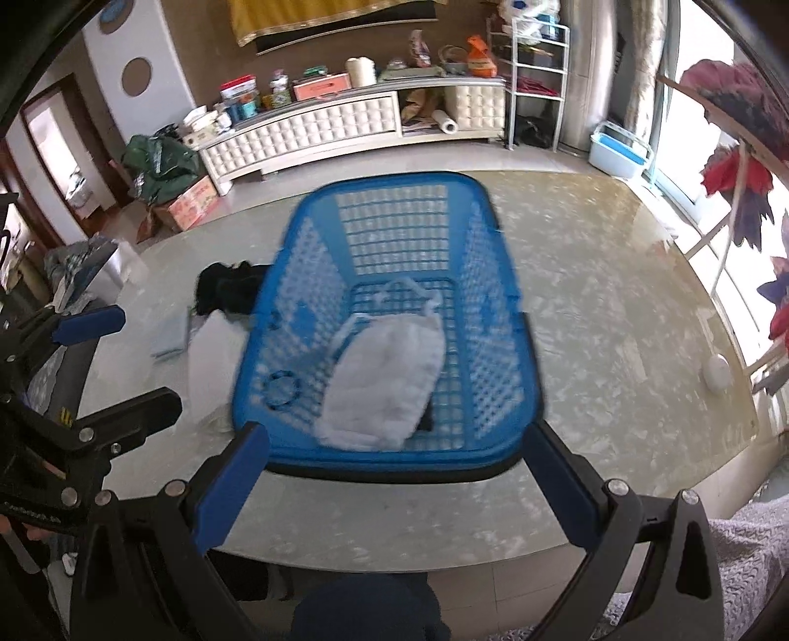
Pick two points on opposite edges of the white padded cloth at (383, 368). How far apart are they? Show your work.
True size ≈ 11.8 cm
Endpoints: (329, 356), (436, 381)
Apparent size = √((436 - 329)² + (381 - 356)²) = 110 px
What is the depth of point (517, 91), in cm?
111.0
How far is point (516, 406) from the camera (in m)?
0.17
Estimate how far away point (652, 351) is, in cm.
29.4
